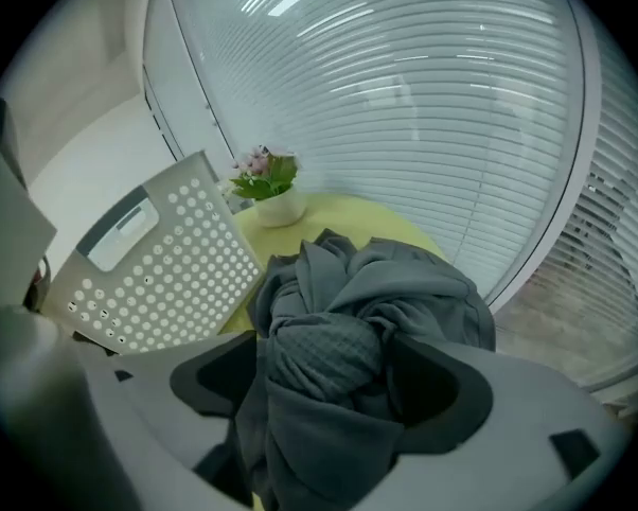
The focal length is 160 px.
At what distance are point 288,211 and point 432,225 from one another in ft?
1.192

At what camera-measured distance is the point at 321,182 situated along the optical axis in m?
0.501

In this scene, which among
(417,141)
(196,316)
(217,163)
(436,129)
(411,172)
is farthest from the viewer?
(217,163)

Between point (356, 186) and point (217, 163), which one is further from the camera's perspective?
point (217, 163)

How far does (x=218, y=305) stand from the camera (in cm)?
20.7

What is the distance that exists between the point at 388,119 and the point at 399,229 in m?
0.229

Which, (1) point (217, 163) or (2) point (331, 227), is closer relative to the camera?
(2) point (331, 227)

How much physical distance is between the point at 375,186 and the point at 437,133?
19.4 cm

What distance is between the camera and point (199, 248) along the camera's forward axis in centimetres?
16.9

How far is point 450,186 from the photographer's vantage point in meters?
0.263

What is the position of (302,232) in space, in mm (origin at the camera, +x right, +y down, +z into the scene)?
(-37, -51, 355)

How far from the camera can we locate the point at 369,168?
1.189ft

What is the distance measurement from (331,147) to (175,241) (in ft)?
1.355

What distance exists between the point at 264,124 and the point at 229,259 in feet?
1.707

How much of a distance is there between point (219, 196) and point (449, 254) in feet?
1.724

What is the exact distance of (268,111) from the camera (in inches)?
15.68

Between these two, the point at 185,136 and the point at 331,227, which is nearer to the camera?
the point at 331,227

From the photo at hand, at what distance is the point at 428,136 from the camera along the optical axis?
228 millimetres

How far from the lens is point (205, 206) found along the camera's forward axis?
0.163 meters

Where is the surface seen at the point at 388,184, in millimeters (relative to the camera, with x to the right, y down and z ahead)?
(173, -175, 362)

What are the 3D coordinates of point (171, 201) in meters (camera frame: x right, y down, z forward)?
(-0.154, -0.055, 0.127)

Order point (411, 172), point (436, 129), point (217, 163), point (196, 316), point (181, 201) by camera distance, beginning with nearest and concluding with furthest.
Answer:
point (181, 201)
point (196, 316)
point (436, 129)
point (411, 172)
point (217, 163)

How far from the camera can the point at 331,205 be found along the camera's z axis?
407mm
